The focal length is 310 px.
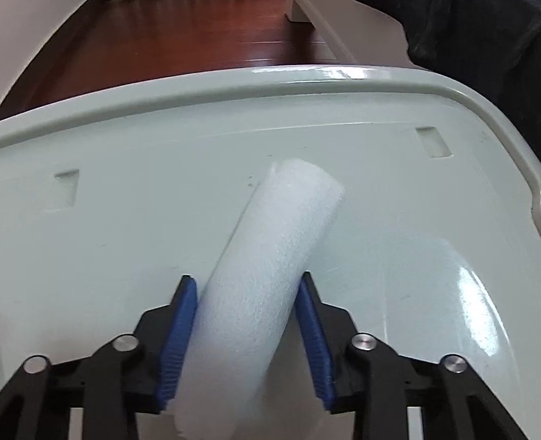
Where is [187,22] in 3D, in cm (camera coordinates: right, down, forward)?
(-33.3, -82.2, 108.2)

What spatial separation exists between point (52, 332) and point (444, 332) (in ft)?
0.580

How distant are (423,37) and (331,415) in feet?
1.249

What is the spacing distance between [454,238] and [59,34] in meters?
1.433

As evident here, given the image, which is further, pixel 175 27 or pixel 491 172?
pixel 175 27

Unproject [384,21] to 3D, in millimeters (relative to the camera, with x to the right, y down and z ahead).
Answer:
(208, -345, 443)

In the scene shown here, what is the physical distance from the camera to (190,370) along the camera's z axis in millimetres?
96

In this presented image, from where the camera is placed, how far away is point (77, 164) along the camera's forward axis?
0.517 ft

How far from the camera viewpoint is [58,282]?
0.395 ft

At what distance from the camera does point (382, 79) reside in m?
0.208

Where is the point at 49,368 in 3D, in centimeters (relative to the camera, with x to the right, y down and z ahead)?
(-5.7, 4.0, 6.0)

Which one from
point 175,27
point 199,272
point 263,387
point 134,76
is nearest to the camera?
point 263,387

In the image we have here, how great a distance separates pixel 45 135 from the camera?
6.68 inches

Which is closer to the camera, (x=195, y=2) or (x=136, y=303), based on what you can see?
(x=136, y=303)

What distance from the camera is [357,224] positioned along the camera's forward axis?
0.486 feet

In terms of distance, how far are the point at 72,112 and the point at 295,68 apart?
16.0 centimetres

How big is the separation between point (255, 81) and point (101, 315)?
0.168m

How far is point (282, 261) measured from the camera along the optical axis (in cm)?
11.0

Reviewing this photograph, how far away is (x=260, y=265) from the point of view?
4.27 inches

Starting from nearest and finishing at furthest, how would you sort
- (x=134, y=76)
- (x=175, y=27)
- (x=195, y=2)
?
(x=134, y=76)
(x=175, y=27)
(x=195, y=2)

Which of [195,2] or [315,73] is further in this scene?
[195,2]

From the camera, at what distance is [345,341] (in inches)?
3.24
